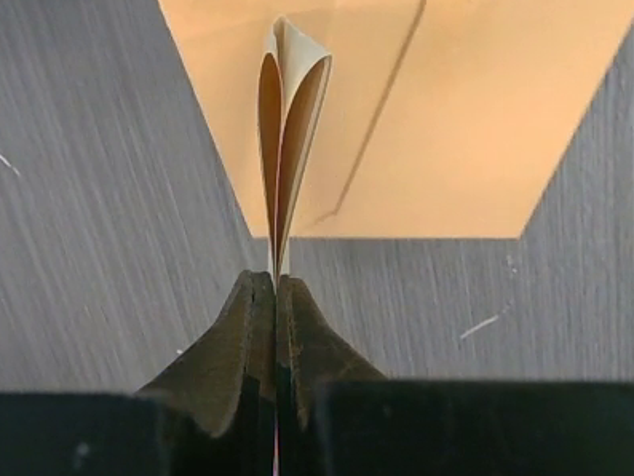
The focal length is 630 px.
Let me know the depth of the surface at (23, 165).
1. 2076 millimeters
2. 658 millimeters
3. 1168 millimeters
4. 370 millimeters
4. 370 millimeters
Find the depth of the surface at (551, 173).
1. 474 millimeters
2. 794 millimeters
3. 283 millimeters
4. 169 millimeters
3. 283 millimeters
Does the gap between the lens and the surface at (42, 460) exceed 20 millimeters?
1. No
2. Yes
2. Yes
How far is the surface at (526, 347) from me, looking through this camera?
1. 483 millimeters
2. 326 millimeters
2. 326 millimeters
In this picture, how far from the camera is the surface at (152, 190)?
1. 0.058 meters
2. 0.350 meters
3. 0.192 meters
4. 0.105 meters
2. 0.350 meters
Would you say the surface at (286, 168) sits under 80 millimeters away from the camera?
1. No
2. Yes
1. No
